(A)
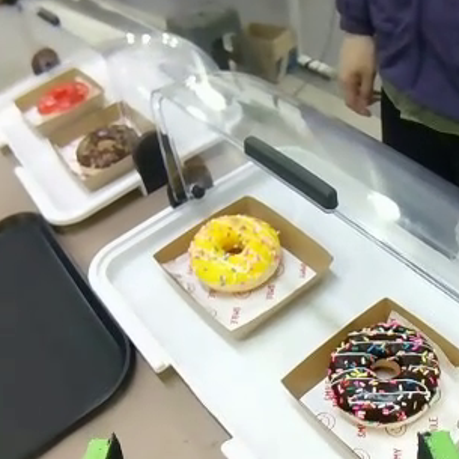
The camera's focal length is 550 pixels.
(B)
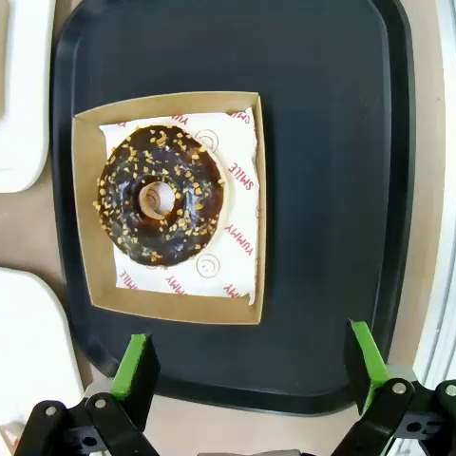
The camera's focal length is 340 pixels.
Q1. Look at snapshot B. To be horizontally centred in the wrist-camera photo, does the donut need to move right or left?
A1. right

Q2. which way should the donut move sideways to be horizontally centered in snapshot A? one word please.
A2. left

